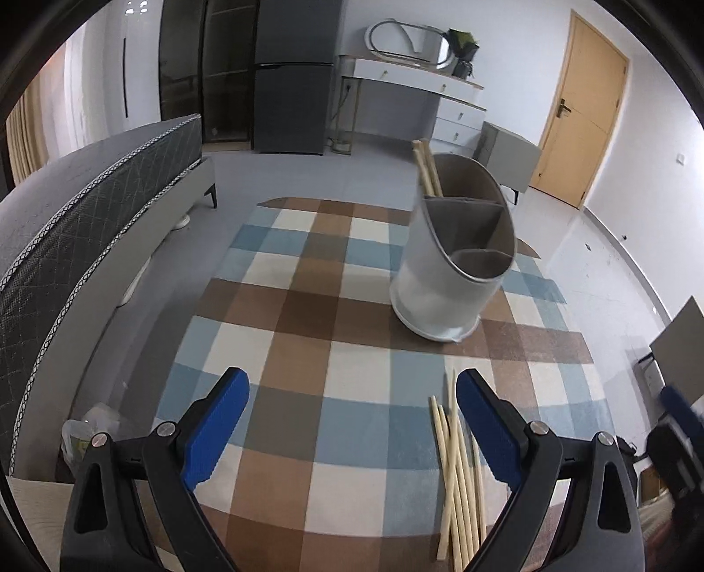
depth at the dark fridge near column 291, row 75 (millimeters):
1172
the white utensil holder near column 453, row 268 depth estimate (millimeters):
217
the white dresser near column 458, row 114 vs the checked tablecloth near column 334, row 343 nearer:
checked tablecloth
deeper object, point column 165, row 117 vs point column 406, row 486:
point column 165, row 117
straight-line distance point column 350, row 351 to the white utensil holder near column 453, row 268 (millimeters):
133
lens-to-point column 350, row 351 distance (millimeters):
280
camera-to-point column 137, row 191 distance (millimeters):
543
